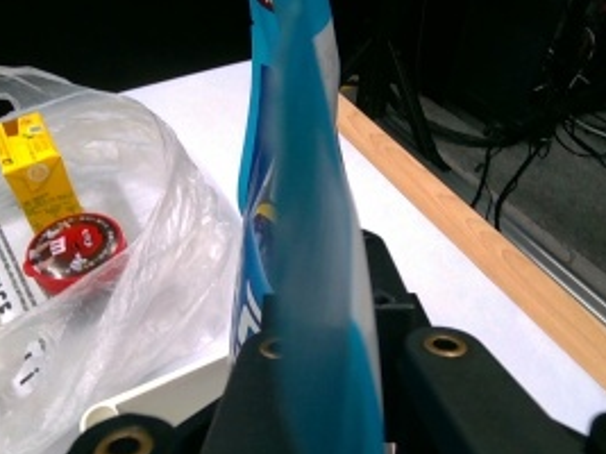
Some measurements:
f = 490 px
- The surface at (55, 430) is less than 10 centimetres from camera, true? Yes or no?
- no
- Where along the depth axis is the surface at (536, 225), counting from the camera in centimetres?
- 141.5 centimetres
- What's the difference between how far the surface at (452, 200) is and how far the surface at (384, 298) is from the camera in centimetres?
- 42.9 centimetres
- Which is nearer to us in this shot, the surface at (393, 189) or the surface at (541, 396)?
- the surface at (541, 396)
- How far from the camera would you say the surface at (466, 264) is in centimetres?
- 43.3 centimetres
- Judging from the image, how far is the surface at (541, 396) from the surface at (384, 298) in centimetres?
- 32.4 centimetres
